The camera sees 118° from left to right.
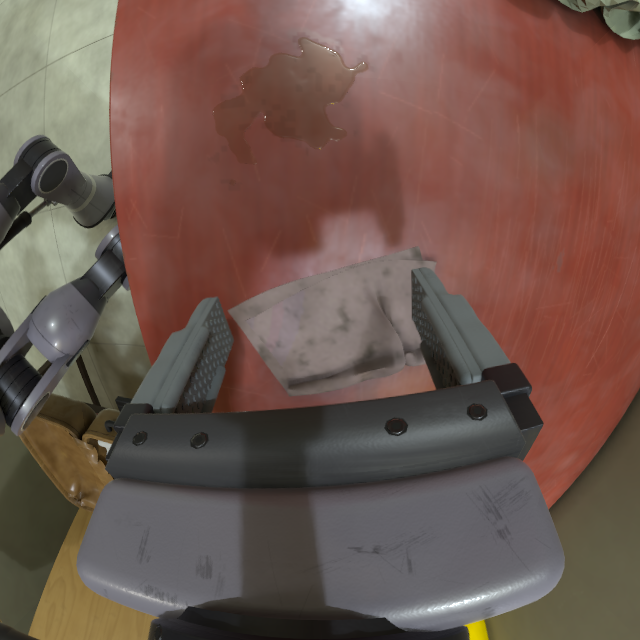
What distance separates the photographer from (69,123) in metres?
0.687

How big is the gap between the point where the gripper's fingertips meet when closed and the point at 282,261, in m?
0.056

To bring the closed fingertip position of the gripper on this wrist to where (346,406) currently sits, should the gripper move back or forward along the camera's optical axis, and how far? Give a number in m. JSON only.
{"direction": "back", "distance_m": 0.087}

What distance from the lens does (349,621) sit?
0.028 metres

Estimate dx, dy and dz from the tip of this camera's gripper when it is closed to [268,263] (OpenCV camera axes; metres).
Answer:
(-0.031, -0.030, 0.042)

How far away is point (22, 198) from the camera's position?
0.393m

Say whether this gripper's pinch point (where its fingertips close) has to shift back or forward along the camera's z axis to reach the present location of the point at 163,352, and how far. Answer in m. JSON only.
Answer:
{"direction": "back", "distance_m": 0.040}

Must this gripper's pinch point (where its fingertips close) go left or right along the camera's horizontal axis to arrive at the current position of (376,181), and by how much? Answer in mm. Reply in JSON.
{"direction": "right", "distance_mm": 35}

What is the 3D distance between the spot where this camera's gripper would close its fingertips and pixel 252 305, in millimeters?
71

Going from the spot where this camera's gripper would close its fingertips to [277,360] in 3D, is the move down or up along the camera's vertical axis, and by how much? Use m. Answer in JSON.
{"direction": "down", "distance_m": 0.037}

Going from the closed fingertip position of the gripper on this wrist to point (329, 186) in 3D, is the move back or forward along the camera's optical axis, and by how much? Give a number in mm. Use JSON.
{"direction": "forward", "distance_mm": 19}

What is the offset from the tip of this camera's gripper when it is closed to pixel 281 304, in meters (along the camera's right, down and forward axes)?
(-0.024, -0.004, 0.054)

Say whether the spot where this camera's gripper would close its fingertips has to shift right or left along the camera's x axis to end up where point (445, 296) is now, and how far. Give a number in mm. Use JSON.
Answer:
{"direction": "right", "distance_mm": 51}

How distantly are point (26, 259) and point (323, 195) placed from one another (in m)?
1.512

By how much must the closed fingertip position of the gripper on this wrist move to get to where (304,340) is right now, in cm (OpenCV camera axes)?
(-0.9, 2.1, 6.8)

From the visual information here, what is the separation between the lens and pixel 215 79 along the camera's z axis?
0.139 m

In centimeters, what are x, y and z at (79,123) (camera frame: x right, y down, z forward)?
(-83.7, -68.4, 69.4)

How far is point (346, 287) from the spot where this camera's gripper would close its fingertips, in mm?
54

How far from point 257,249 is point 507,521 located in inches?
7.36

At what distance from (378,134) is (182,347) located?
15.4 centimetres
